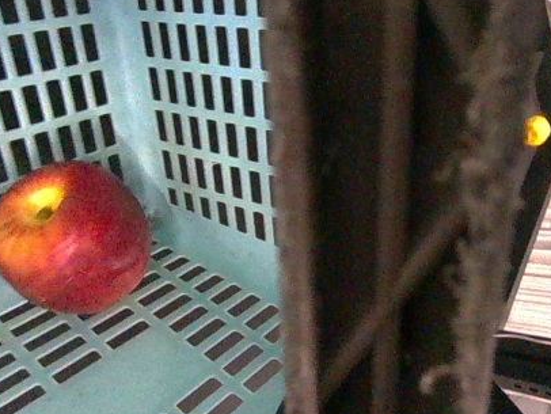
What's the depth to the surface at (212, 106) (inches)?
11.8 inches

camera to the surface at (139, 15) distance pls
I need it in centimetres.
30.9 centimetres

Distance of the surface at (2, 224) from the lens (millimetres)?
263 millimetres

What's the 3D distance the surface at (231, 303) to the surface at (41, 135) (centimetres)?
14.0 centimetres

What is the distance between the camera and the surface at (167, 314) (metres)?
0.297 metres

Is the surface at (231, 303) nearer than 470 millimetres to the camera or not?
yes

